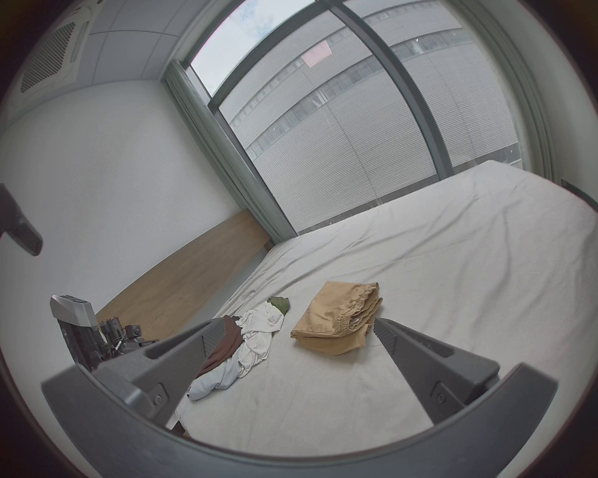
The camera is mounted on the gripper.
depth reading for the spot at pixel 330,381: 0.298 metres.
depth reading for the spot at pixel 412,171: 0.966 metres.
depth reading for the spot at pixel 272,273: 1.039 metres.
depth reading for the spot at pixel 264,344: 0.496 metres.
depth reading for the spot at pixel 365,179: 1.126 metres.
